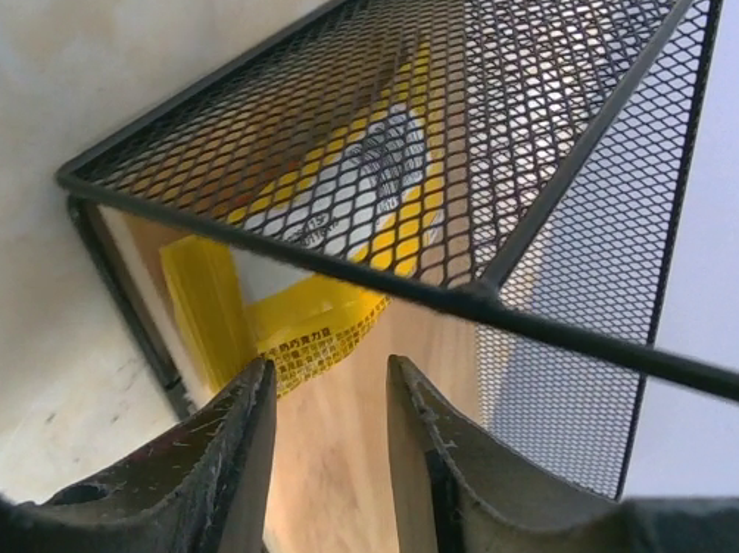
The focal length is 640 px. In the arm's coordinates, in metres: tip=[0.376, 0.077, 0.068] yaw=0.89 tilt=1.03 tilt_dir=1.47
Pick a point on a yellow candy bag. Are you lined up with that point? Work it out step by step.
Yellow candy bag: pixel (312, 321)
Spot straight below the gripper: (243, 334)
Gap right in the image ≈ 0.015 m
Gap up in the image ≈ 0.001 m
Image right, in the arm's axes = (cos(yaw), sin(yaw)) = (cos(0.89), sin(0.89)) = (0.629, 0.777)
Image up, in the arm's axes = (-sin(yaw), cos(yaw)) = (-0.777, 0.629)
Move = gap right · image right + gap up · image up = 0.015 · (0.629, 0.777) + 0.001 · (-0.777, 0.629) = (0.009, 0.012) m
Goal = tip + move = (0.376, 0.077) + (0.009, 0.012) = (0.385, 0.089) m
Distance to move = √(0.009² + 0.012²) = 0.015 m
Lined up (within 0.02 m)? 0.015 < 0.02, so yes
